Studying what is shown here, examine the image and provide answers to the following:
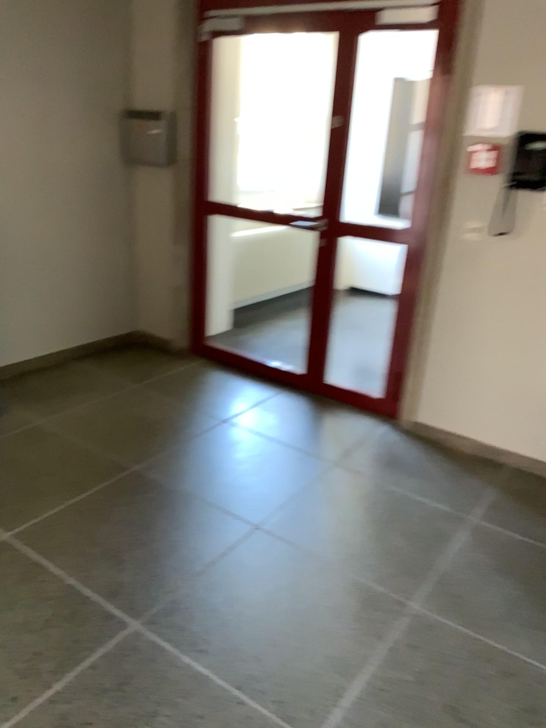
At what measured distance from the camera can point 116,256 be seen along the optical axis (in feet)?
14.3

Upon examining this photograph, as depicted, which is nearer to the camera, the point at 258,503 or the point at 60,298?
the point at 258,503

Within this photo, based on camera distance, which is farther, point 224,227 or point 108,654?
point 224,227

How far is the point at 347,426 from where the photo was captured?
3459 millimetres

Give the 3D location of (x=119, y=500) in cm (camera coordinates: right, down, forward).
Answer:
(-66, 62, 263)

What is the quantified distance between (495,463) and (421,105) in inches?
72.8

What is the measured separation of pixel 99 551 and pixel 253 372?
199 cm

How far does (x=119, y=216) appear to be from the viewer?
170 inches

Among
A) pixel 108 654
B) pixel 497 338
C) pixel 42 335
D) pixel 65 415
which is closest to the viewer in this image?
pixel 108 654

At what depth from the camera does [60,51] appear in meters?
3.58

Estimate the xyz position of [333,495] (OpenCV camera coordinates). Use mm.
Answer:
(278, 636, 2793)

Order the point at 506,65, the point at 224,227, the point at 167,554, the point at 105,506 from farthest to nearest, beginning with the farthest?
the point at 224,227, the point at 506,65, the point at 105,506, the point at 167,554

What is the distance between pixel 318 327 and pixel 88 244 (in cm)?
167

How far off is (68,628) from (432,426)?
7.16 feet

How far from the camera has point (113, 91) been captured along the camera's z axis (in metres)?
3.99

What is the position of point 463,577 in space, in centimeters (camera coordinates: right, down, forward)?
(73, 84, 231)

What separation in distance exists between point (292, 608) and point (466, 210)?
207cm

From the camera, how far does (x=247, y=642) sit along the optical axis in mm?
1945

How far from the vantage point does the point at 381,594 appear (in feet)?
7.21

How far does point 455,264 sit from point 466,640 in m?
1.83

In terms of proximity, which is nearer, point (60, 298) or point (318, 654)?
point (318, 654)

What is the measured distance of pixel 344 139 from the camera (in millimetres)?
3361

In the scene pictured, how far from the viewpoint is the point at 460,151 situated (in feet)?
9.84
